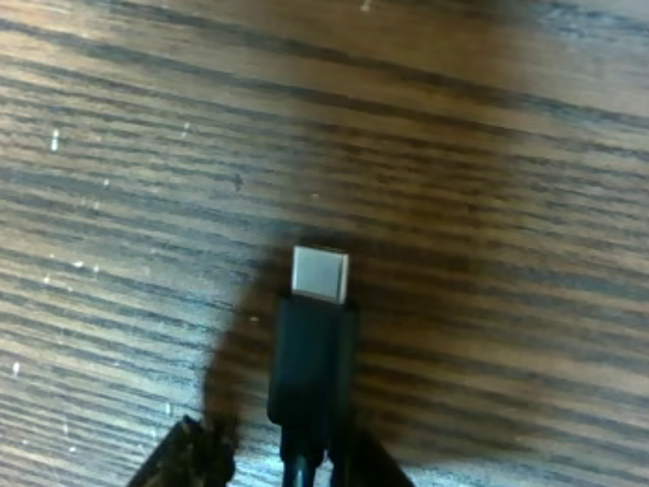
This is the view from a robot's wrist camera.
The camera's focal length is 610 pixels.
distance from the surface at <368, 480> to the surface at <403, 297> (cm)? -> ~2.6 cm
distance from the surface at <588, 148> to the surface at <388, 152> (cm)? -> ~2.5 cm
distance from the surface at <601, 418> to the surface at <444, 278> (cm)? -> ~3.1 cm
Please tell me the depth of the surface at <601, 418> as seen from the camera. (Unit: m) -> It's roughly 0.090 m from the lens.
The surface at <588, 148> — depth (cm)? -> Roughly 7.8 cm.
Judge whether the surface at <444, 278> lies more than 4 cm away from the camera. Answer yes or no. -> yes
